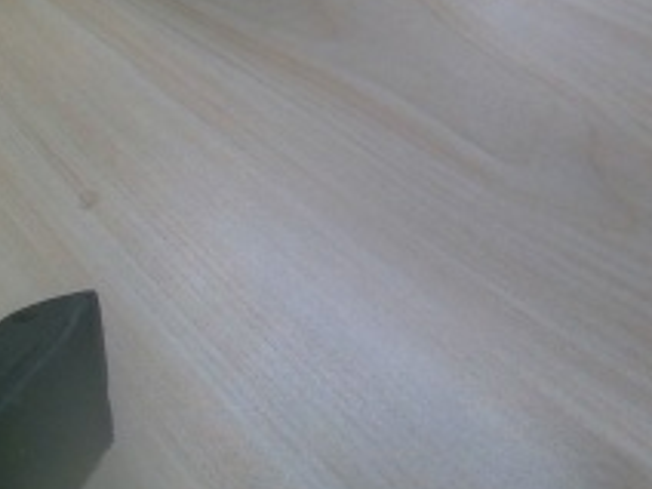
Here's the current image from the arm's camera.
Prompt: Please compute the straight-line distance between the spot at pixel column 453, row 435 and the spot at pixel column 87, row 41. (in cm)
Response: Roughly 17.3 centimetres in a straight line.

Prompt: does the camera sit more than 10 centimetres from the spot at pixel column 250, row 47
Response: yes

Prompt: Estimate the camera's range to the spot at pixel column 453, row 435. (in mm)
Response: The camera is 128 millimetres from the spot at pixel column 453, row 435.

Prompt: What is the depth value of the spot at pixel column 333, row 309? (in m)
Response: The depth is 0.149 metres.

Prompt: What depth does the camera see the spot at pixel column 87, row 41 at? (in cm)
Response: 22.2 centimetres.

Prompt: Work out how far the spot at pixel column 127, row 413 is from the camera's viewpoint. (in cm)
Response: The depth is 14.2 centimetres.

